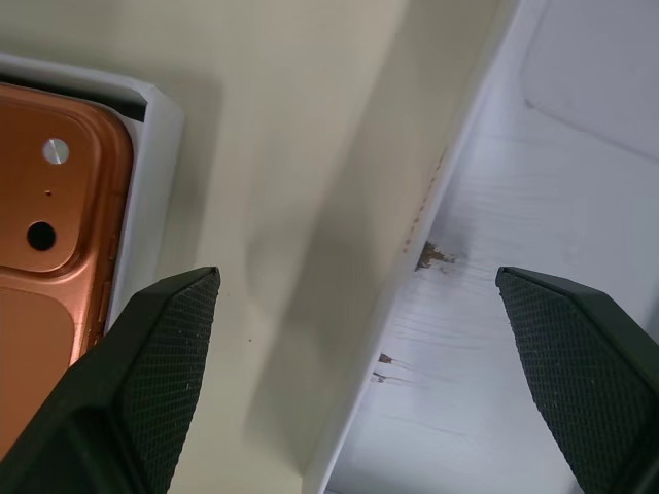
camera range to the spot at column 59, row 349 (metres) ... 0.10
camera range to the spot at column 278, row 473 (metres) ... 0.13
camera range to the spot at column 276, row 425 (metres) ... 0.13
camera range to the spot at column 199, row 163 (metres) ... 0.12
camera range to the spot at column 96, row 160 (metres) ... 0.09
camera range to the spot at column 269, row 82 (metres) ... 0.12
